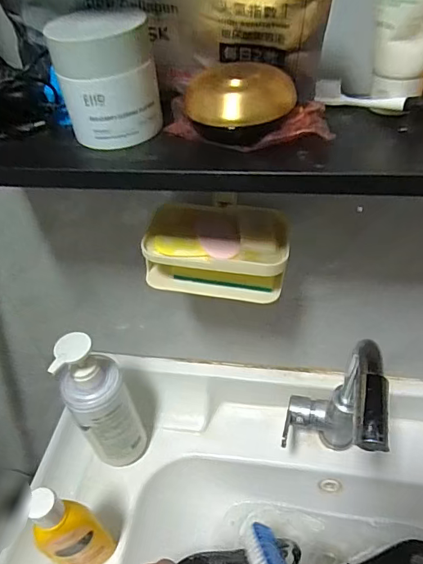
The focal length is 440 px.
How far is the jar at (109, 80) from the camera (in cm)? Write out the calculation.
Opposite edges: (92, 11), (116, 150)
Real size ≈ 10.5 cm
Apparent size = √((116 - 92)² + (150 - 11)²) = 141 px
Depth = focal length · real size / apparent size = 440 · 10.5 / 141 = 32.8 cm
